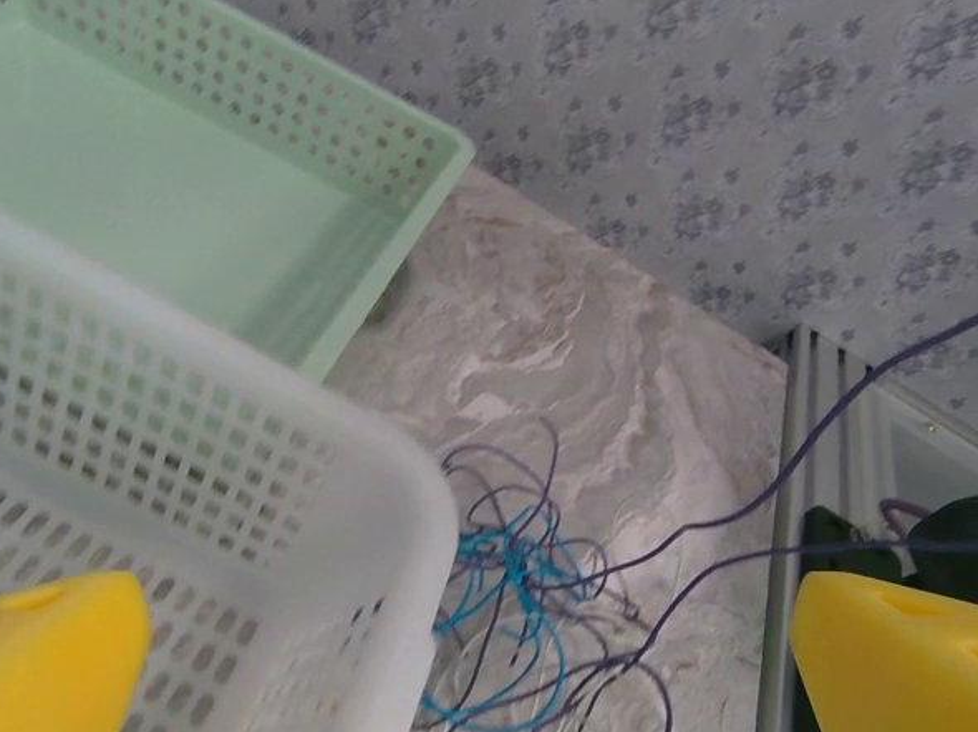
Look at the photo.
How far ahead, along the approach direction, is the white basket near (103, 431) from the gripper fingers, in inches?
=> About 5.7 in.
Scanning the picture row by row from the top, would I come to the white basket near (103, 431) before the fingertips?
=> Yes.
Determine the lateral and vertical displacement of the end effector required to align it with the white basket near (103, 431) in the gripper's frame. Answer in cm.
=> Left by 14.1 cm, down by 6.0 cm.
